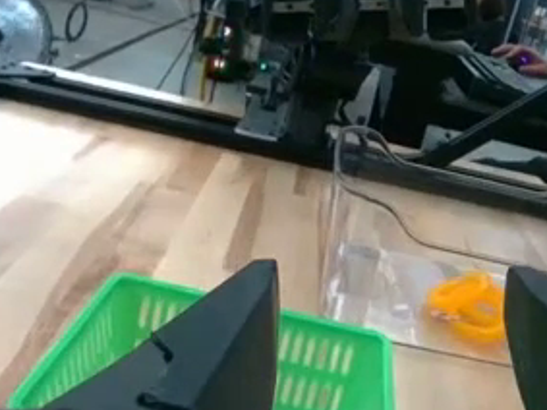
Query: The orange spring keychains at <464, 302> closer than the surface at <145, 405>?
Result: No
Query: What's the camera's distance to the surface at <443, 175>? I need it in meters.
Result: 0.707 meters
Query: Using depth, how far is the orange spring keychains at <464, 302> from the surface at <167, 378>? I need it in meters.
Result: 0.411 meters
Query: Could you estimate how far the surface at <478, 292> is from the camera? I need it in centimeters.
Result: 45.4 centimeters
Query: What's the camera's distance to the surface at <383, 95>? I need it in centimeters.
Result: 107.0 centimeters
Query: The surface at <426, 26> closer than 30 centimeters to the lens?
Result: No
